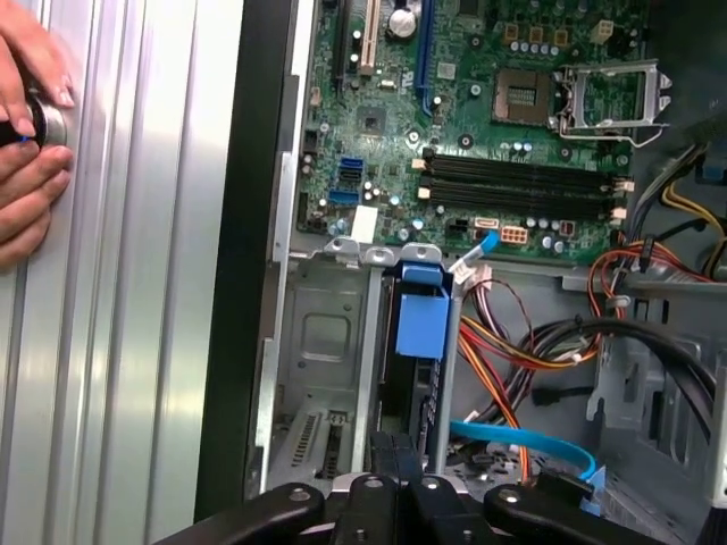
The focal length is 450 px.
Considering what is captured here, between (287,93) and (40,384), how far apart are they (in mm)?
321

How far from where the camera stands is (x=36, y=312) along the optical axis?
13.68 inches

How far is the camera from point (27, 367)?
348 millimetres

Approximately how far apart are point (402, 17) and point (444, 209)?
0.143 m

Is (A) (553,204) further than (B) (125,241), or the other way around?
(B) (125,241)

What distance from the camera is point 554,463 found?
32.2 centimetres

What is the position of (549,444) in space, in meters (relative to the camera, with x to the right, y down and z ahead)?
(0.089, 0.080, 0.214)

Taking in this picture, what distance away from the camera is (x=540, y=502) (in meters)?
0.102

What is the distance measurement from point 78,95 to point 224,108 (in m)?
0.114

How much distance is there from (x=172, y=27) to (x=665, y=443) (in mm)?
490

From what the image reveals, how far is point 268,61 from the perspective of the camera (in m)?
0.176

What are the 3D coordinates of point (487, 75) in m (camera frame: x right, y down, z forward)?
(0.092, -0.151, 0.331)

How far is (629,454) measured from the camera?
0.302 m

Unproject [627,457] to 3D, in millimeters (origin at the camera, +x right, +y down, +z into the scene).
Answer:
(180, 122, 303)

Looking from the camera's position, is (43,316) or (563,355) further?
(43,316)

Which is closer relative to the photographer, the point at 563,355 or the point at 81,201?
the point at 563,355

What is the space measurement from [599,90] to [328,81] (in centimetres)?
20.1

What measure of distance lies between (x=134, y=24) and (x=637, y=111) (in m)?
0.386

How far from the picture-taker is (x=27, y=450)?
1.143 feet

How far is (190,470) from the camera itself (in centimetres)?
35.2

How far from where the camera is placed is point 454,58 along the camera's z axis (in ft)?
1.087
